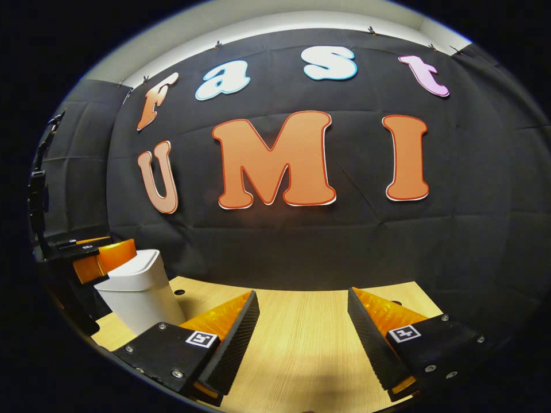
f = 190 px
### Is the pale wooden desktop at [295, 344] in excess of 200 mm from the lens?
Yes.

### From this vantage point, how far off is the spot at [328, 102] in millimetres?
Approximately 464 mm.

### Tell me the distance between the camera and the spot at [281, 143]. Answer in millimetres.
Approximately 509 mm.

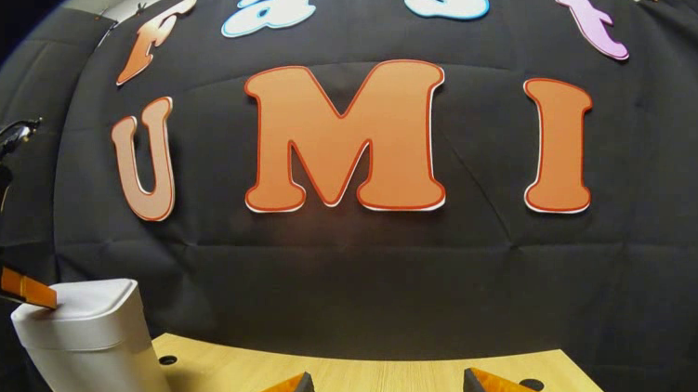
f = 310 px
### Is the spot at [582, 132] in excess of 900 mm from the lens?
No.

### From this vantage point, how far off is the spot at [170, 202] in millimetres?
Approximately 573 mm.

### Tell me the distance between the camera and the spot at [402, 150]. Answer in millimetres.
Approximately 509 mm.

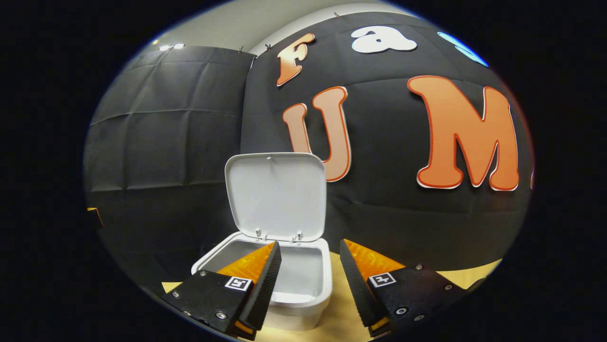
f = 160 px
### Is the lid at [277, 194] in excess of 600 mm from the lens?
No.

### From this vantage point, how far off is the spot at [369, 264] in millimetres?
Approximately 85 mm.

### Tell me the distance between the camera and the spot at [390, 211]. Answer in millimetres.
Approximately 358 mm.

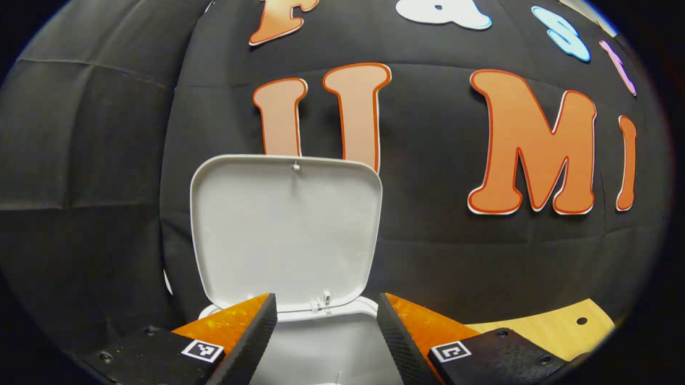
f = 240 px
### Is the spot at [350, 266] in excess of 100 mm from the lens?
Yes.

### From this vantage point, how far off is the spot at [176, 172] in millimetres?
Approximately 519 mm.

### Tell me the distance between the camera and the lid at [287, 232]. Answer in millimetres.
Approximately 227 mm.

